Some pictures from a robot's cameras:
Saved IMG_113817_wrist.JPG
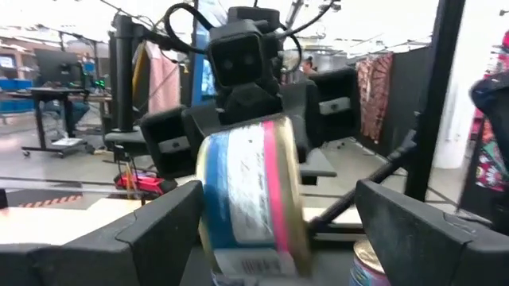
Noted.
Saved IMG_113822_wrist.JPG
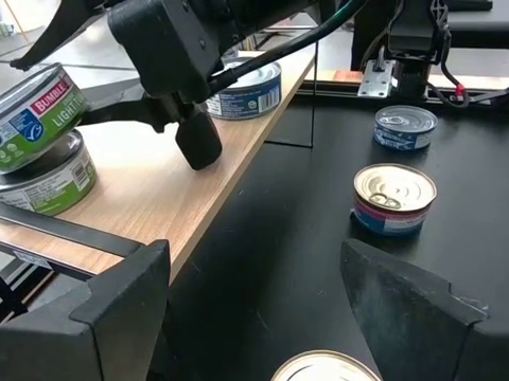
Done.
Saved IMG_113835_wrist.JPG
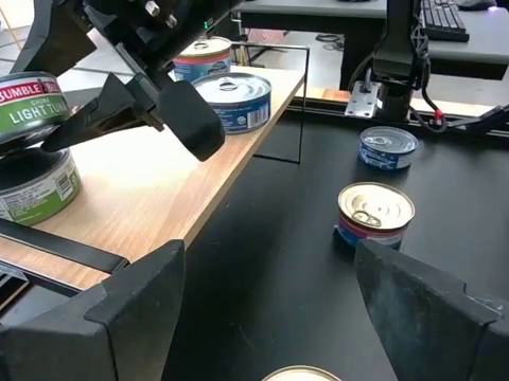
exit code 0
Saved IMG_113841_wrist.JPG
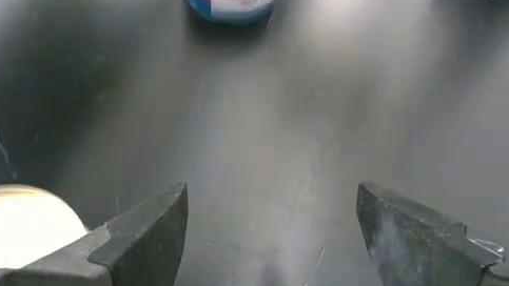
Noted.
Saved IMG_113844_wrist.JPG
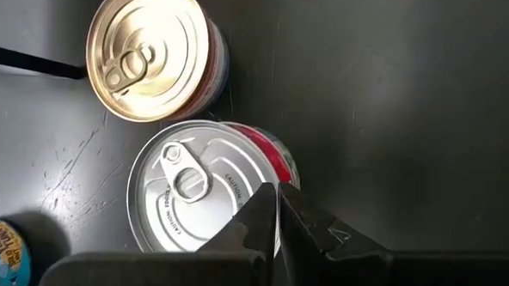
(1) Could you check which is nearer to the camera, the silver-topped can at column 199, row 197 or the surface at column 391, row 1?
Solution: It's the silver-topped can at column 199, row 197.
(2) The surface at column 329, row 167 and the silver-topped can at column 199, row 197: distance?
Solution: Looks like 0.092 m.
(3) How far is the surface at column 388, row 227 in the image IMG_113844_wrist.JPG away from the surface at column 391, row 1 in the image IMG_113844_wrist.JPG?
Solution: Somewhere around 0.138 m.
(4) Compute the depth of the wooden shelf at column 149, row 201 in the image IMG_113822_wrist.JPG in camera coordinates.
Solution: Close to 0.243 m.
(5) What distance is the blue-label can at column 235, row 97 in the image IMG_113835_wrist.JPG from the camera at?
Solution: Roughly 0.324 m from the viewpoint.
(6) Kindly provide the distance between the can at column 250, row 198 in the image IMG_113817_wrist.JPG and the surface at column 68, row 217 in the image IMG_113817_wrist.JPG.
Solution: My estimate is 0.356 m.
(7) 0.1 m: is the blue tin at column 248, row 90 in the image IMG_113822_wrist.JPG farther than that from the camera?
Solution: Yes
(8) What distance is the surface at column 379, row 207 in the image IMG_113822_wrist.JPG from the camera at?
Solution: It's 0.380 m away.
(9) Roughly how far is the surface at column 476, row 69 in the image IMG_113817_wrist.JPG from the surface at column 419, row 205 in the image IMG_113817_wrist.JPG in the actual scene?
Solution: They're about 4.111 m apart.
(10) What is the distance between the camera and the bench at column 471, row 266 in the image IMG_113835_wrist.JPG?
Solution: Close to 0.387 m.
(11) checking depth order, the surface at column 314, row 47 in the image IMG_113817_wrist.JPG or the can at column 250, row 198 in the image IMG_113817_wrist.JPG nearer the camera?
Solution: The can at column 250, row 198 in the image IMG_113817_wrist.JPG.
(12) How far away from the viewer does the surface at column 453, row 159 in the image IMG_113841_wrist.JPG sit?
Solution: 0.236 m from the camera.
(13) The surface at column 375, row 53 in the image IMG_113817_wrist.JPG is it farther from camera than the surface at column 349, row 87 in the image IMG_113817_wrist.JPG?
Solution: Yes
